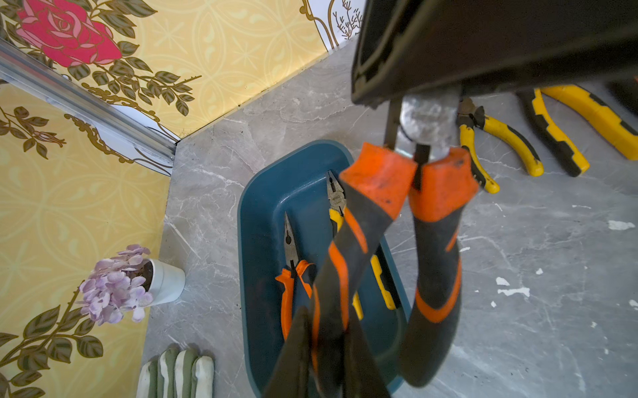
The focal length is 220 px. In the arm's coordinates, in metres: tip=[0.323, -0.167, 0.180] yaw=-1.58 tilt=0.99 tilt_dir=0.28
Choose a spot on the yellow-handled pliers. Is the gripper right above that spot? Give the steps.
Yellow-handled pliers: pixel (473, 118)
Spot straight below the gripper: (321, 318)
Error right in the image ≈ 0.130 m
Error up in the image ≈ 0.195 m
Image right, in the arm's axes = (cos(yaw), sin(yaw)) = (cos(-1.58), sin(-1.58)) = (-0.009, -1.000)
Image up, in the arm's axes = (-sin(yaw), cos(yaw)) = (1.000, -0.009)
Move = error right × image right + error up × image up = 0.130 × (-0.009, -1.000) + 0.195 × (1.000, -0.009) = (0.194, -0.132) m
Target = tip + move = (0.323, -0.167) + (0.194, -0.132) = (0.517, -0.299) m
Distance to move = √(0.194² + (-0.132)²) = 0.235 m
Lined up (within 0.02 m)? 0.235 ≥ 0.02, so no
